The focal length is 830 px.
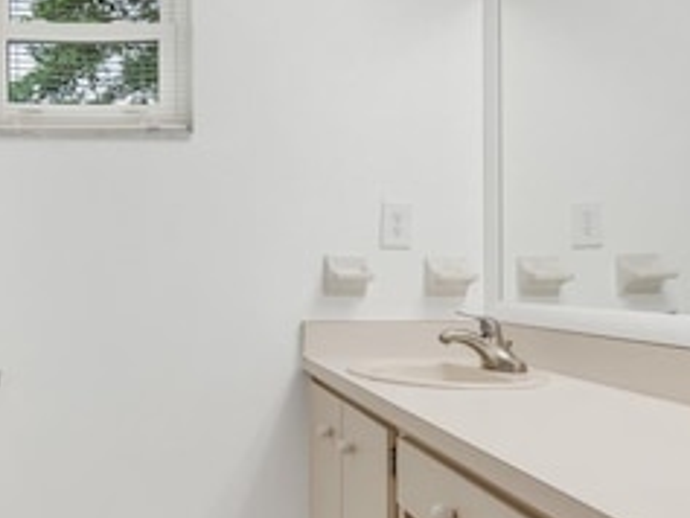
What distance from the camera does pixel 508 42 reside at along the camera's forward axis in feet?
7.66

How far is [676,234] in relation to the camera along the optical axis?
1.69 m

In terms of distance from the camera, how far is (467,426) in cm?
131

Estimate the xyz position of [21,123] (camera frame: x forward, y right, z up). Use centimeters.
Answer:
(217, -89, 38)

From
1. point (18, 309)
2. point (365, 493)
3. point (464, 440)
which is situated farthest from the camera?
point (18, 309)

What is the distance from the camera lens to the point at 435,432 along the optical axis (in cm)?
132

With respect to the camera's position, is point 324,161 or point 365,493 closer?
point 365,493

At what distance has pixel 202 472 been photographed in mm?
2253

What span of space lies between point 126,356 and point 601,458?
1403mm

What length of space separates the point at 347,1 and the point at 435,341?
0.96m

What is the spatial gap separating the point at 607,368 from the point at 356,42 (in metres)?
1.09

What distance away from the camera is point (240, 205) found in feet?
7.45

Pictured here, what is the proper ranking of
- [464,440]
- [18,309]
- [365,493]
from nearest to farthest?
[464,440]
[365,493]
[18,309]

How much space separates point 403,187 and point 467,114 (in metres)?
0.27

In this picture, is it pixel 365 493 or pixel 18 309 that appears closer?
pixel 365 493

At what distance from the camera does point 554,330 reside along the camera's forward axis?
2053 mm

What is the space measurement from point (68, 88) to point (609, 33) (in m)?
1.34

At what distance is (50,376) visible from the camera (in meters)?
2.15

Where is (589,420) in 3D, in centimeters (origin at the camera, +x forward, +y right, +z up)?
(142, 36, -25)

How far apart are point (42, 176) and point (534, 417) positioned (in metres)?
1.40

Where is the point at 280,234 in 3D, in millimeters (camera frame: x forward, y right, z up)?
(2299, -189, 68)

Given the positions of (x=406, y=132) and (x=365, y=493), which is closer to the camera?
(x=365, y=493)

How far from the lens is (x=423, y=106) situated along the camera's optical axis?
94.6 inches
